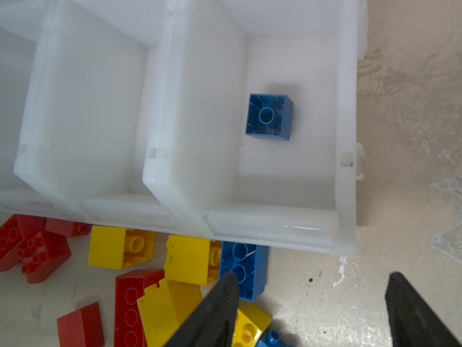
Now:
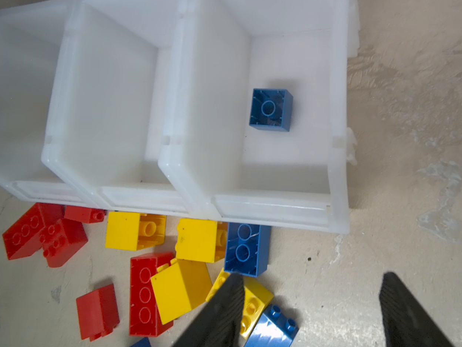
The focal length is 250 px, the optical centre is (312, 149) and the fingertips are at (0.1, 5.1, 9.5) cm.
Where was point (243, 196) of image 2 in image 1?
[238, 213]
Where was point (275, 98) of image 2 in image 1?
[274, 104]
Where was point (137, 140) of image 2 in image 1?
[123, 148]
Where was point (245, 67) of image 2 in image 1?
[241, 70]
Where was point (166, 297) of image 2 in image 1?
[154, 322]
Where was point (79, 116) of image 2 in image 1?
[57, 123]
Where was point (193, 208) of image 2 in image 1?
[182, 225]
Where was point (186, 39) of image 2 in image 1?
[174, 39]
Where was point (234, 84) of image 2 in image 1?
[229, 88]
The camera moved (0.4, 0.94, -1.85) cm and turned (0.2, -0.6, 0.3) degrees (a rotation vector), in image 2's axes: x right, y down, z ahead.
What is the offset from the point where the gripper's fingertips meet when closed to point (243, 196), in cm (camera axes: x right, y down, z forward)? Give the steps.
In image 1: (238, 213)
Lens distortion: small
With the camera's turn undone = (238, 213) rotated by (-0.2, 0.6, -0.3) degrees = (241, 214)
Disparity in y = 214 - 196 = 18 px
Pixels from centre = 214 - 149 = 65 px
Depth = (focal length * move down - pixels from centre * move ahead) / disparity = (250 * 0.94 - 65 * (-1.85)) / 18 = (235 - (-120.25)) / 18 = 355.25 / 18 = 19.7 cm
Right of the camera ≈ -5.4 cm
Down from the camera ≈ 3.4 cm
Offset = (right, down, depth) - fingertips = (-5.4, 3.4, 19.7) - (0.1, 5.1, 9.5) = (-5.5, -1.7, 10.2) cm
Is that point where the fingertips would close? no
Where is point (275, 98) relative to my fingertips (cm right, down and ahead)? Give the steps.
In image 1: (274, 104)
Lens distortion: small
With the camera's turn undone = (274, 104) rotated by (-0.2, 0.6, -0.3) degrees = (276, 105)
Disparity in y = 105 - 98 = 7 px, too small to triangulate
Depth by eye ≈ 22.6 cm
Right of the camera ≈ -3.3 cm
Down from the camera ≈ -4.3 cm
Offset = (right, down, depth) - fingertips = (-3.3, -4.3, 22.6) - (0.1, 5.1, 9.5) = (-3.4, -9.4, 13.1) cm
Is that point where the fingertips would close? no
